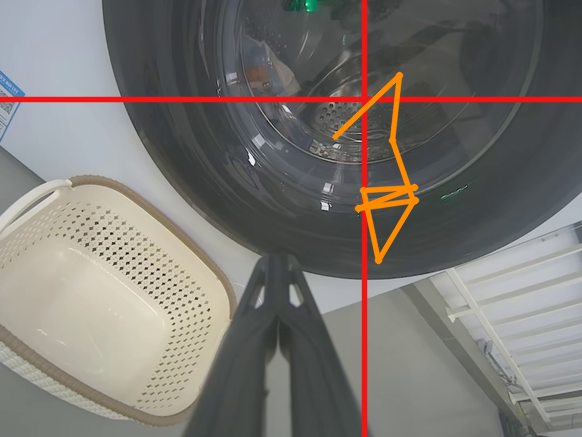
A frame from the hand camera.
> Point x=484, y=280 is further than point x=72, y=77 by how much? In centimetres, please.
114.1
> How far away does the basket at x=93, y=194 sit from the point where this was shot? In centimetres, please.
40.3
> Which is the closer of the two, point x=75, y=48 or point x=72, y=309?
point x=75, y=48
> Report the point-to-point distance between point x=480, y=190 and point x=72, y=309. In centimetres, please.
52.2
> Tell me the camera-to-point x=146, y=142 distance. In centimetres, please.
34.2
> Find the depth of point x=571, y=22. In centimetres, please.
23.2
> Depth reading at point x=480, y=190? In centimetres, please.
32.6
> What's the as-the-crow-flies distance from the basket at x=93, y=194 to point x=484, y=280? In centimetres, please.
159.6
